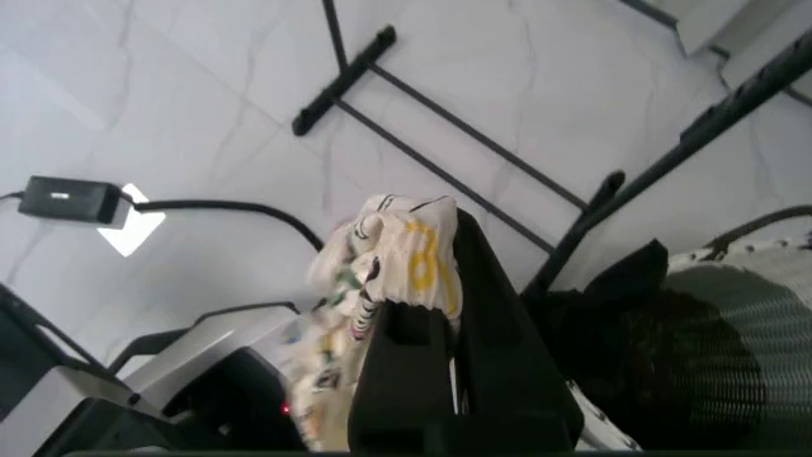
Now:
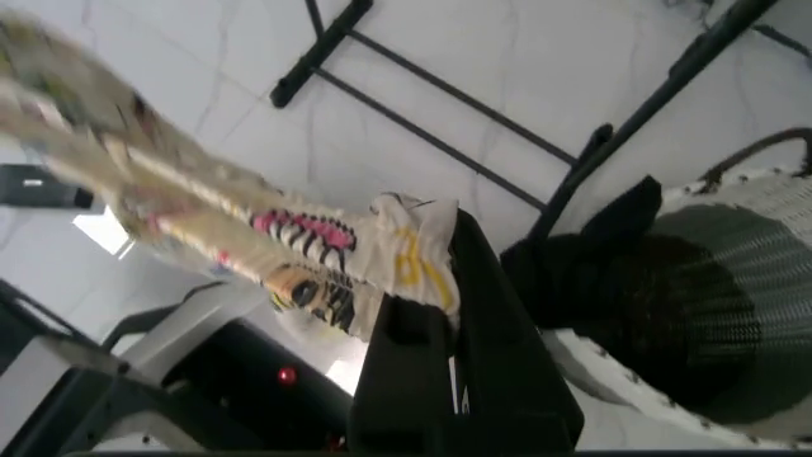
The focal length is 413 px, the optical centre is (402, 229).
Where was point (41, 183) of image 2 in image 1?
[67, 196]
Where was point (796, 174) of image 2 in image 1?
[803, 247]
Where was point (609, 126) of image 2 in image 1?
[621, 173]
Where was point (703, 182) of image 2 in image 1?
[709, 249]
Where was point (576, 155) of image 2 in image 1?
[587, 200]
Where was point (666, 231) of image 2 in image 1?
[675, 287]
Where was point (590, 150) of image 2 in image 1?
[601, 196]
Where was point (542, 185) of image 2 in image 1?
[551, 228]
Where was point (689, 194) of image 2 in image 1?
[695, 260]
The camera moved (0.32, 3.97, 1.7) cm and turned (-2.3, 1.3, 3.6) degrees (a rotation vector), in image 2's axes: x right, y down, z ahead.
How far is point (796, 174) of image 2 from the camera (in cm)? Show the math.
In image 1: (803, 247)
Lens distortion: too large to triangulate
Estimated depth ≈ 51.6 cm
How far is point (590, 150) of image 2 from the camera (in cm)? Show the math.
In image 1: (601, 196)
Lens distortion: small
Corrected for the turn = (601, 196) rotated by (2.3, -1.3, -3.6) degrees = (588, 168)
Parallax in y = 168 - 150 = 18 px
Pixels from centre = 168 - 229 = -61 px
Depth = (focal length × move down - pixels from centre × move ahead) / parallax = (413 × 3.97 - (-61) × 1.7) / 18 = (1639.61 - (-103.7)) / 18 = 1743.31 / 18 = 96.9 cm
